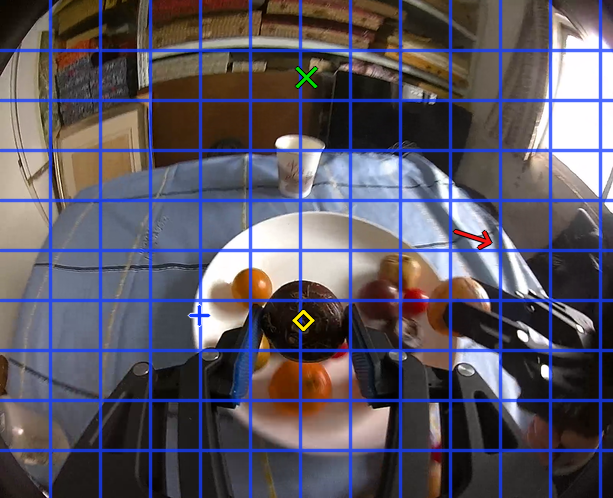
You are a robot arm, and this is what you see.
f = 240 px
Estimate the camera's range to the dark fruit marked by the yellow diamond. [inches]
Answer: 4 inches
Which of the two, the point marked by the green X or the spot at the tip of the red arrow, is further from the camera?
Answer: the point marked by the green X
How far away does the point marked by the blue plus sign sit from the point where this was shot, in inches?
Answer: 7 inches
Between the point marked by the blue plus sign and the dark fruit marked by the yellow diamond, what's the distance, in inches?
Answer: 5 inches
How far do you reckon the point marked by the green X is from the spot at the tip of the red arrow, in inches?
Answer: 41 inches
